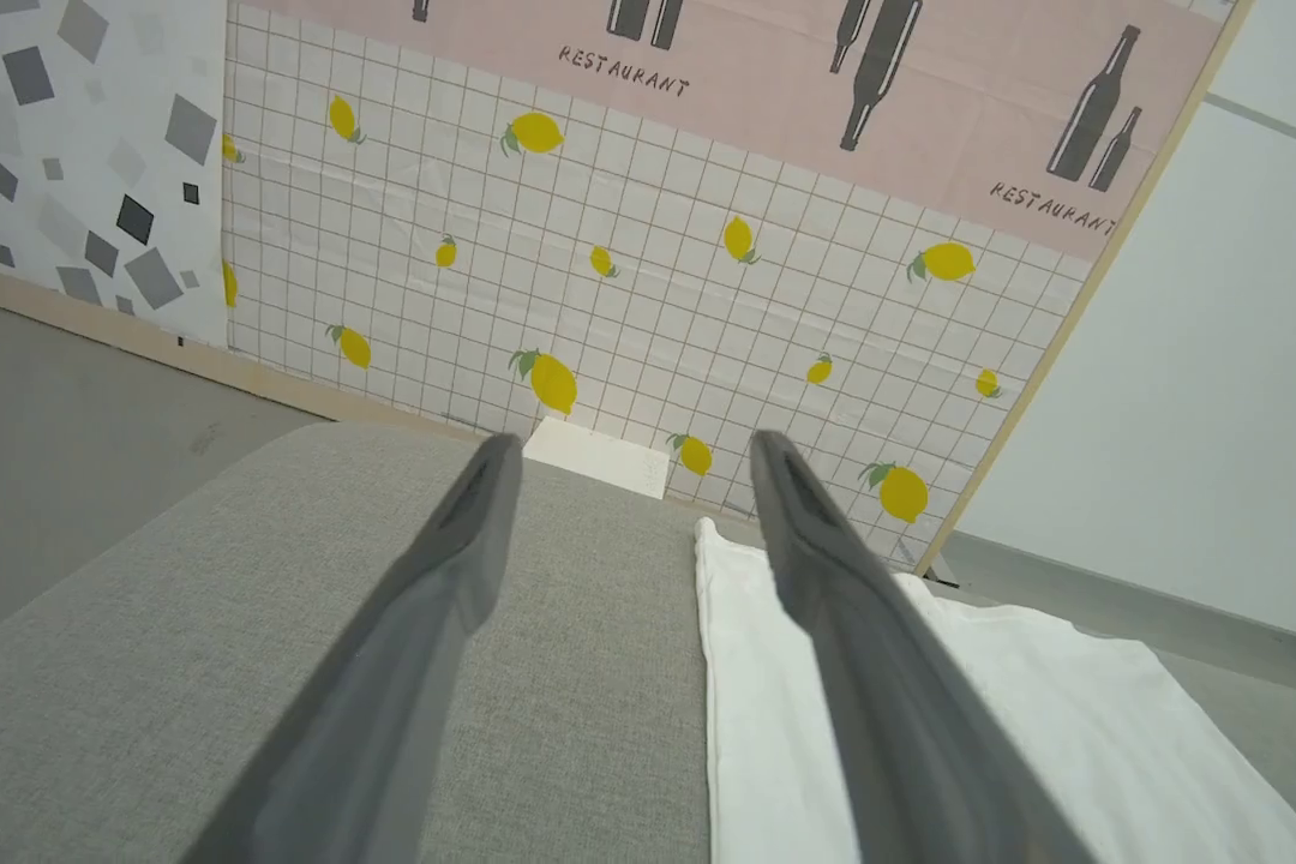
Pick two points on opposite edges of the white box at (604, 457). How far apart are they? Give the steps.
Actual size ≈ 22.3 cm
Opposite edges: (531, 435), (666, 477)
Size in the image = √((666 − 531)² + (477 − 435)²) = 141 px
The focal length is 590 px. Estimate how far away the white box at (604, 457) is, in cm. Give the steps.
Depth = focal length × actual size / size in the image = 590 × 22.3 / 141 = 93.3 cm
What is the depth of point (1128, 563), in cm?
113.9
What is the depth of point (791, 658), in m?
0.33
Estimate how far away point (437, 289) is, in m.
0.94
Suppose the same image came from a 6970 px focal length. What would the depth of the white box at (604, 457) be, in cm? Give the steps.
Depth = focal length × actual size / size in the image = 6970 × 22.3 / 141 = 1102.3 cm
